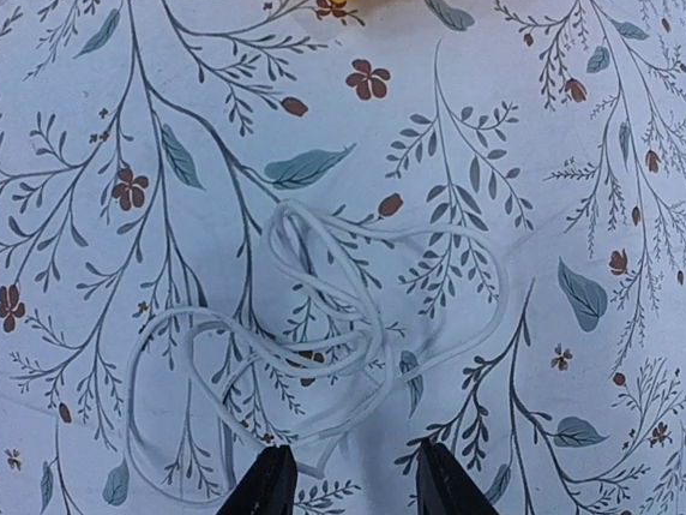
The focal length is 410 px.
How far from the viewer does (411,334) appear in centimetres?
14.1

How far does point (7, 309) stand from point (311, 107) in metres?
0.15

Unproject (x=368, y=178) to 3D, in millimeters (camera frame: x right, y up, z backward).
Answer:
(9, 28, -141)

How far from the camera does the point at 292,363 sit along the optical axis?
137mm

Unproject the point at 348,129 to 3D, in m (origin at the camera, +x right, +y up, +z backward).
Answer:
(0.002, 0.046, -0.140)

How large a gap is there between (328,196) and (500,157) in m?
0.07

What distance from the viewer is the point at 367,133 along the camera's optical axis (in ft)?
0.46

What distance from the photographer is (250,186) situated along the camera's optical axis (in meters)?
0.14

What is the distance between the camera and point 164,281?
0.13 metres

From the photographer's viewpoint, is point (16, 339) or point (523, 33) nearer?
point (16, 339)

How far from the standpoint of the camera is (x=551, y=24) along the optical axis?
5.90 inches

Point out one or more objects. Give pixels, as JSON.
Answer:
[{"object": "thin white cord", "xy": [326, 342]}]

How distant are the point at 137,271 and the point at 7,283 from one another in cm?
6.3

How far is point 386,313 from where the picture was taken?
14.0 cm

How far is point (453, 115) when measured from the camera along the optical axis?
14.4 centimetres

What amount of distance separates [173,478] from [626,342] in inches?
7.78
